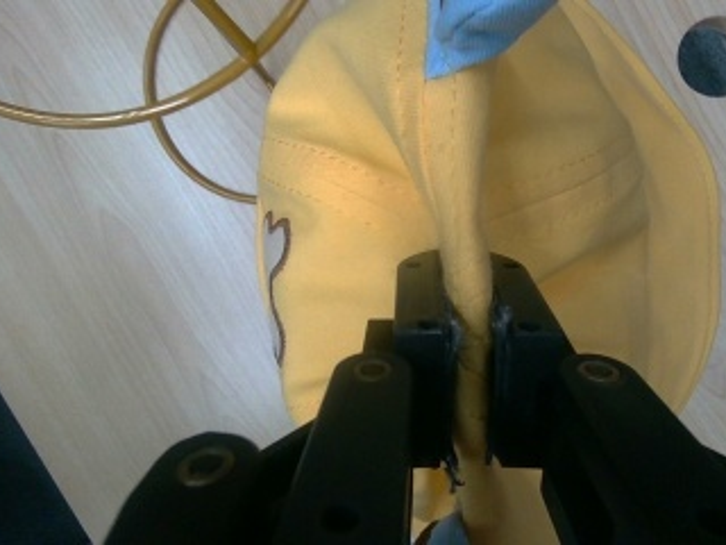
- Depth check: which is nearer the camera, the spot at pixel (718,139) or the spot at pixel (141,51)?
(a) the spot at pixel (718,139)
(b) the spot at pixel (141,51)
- (a)
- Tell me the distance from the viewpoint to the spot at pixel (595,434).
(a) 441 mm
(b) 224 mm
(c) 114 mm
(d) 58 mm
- (d)
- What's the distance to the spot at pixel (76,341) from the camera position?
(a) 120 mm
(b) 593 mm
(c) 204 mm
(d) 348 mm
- (d)
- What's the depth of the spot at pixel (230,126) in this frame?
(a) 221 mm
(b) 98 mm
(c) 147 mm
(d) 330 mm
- (d)
